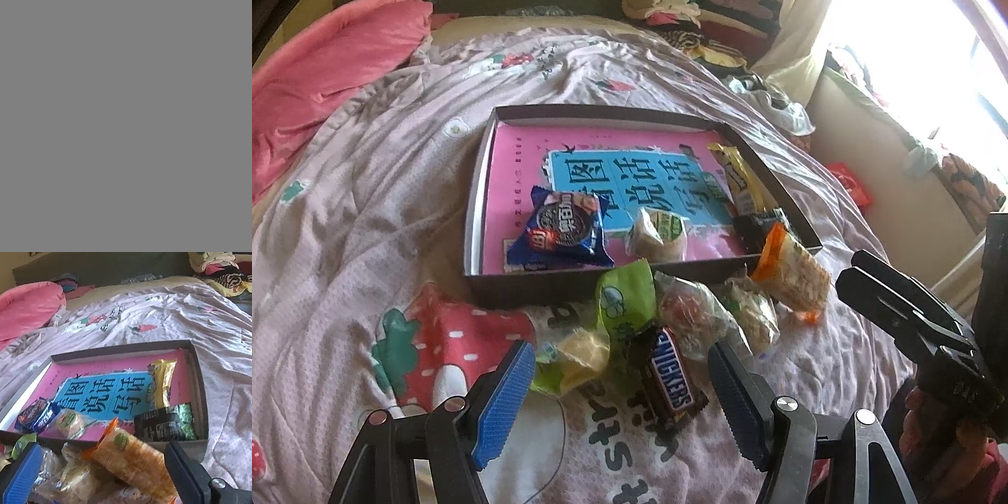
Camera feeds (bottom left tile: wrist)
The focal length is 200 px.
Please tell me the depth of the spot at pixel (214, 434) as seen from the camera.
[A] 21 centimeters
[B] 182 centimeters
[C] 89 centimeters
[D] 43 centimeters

A

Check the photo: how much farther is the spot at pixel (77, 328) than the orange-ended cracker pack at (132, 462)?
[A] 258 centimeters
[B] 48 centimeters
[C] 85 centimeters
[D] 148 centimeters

B

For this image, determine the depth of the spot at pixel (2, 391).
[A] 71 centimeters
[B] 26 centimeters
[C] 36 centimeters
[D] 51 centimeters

C

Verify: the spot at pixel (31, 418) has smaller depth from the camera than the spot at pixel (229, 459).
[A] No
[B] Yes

A

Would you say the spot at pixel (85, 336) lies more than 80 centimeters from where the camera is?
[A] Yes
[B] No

B

